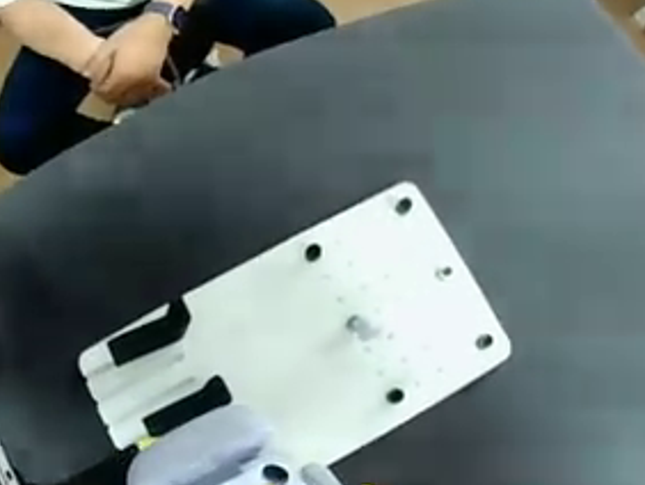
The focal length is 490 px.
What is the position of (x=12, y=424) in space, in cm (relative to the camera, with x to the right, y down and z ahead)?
(-25.8, 13.8, 31.9)

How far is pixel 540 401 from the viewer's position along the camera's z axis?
0.340 metres

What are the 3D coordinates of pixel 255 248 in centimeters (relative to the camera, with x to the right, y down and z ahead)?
(-5.2, 0.4, 37.1)

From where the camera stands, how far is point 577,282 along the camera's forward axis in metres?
0.373

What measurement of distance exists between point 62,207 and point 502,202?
376 millimetres

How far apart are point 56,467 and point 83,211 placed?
21.3 cm

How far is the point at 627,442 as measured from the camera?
329 mm

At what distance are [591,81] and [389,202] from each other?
286mm

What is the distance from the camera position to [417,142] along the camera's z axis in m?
0.406

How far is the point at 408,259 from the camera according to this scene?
1.198 ft

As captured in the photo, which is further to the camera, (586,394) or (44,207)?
(44,207)

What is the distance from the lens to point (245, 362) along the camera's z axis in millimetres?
336

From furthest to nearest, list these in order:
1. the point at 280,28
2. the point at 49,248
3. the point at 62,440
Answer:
the point at 280,28 > the point at 49,248 > the point at 62,440

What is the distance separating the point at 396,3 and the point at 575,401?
143.4cm

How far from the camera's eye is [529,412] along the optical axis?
1.105ft

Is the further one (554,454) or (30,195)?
(30,195)

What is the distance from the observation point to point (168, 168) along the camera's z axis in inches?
15.46

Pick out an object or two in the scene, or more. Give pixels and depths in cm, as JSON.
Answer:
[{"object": "case", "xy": [202, 465], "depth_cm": 12.3}]
